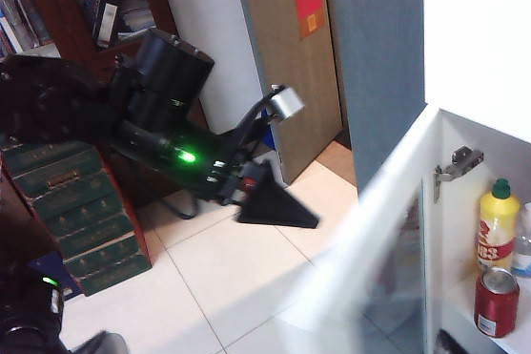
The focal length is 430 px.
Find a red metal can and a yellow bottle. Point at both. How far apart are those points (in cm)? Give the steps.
Red metal can: pixel (497, 296), depth ≈ 68.5 cm
Yellow bottle: pixel (499, 205), depth ≈ 71.6 cm
Difference across the image ≈ 14.1 cm
Depth difference = 71.6 − 68.5 = 3.1 cm
Total distance = √(difference across the image² + depth difference²) = √(14.1² + 3.1²) = 14.4 cm
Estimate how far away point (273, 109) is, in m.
0.377
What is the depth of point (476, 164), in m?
0.689
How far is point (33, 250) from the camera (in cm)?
182.9
